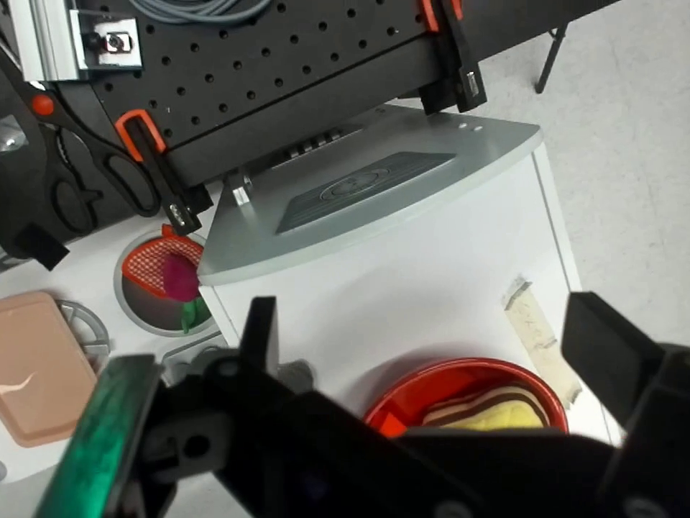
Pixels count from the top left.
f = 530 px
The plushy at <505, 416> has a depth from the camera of 361 millimetres.
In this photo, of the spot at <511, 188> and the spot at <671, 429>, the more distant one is the spot at <511, 188>.
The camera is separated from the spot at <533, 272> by 394 millimetres.
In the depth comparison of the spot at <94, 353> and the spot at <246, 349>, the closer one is the spot at <246, 349>.
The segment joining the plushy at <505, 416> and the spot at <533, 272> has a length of 107 millimetres.
